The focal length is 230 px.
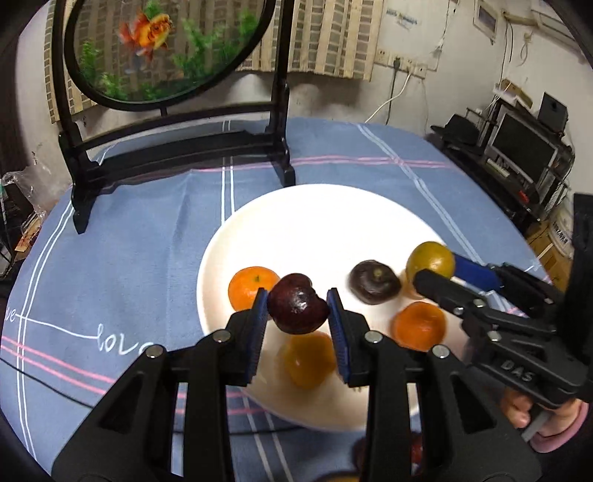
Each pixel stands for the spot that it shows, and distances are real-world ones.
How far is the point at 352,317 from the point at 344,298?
0.113 metres

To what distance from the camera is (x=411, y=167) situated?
0.380 m

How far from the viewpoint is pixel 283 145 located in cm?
31.3

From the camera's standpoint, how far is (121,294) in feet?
0.572

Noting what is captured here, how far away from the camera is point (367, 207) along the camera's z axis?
0.879 feet

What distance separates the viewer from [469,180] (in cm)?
40.8

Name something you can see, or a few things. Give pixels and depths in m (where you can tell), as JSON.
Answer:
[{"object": "monitor", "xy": [526, 145]}, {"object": "dark red plum", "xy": [298, 309], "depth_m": 0.106}, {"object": "black stand", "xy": [178, 156], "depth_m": 0.296}, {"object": "dark brown fruit", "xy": [374, 282], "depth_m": 0.189}, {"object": "blue striped tablecloth", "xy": [130, 241], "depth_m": 0.220}, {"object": "white oval plate", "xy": [318, 223], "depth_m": 0.255}]

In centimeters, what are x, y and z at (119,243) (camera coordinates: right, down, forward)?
(-21.6, 1.0, 21.7)

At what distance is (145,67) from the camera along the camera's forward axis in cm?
18.6

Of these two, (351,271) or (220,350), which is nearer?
(220,350)

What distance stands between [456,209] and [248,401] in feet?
1.278

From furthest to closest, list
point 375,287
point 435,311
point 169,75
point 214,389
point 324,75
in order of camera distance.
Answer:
point 324,75
point 169,75
point 375,287
point 435,311
point 214,389

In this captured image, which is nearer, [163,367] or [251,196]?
[163,367]

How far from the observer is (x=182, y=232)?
23.7cm

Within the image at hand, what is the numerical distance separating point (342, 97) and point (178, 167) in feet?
2.809

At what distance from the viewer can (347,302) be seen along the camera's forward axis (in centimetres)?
19.9

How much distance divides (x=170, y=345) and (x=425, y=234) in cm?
28.7

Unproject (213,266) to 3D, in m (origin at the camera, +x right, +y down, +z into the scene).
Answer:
(-0.071, 0.026, 0.184)
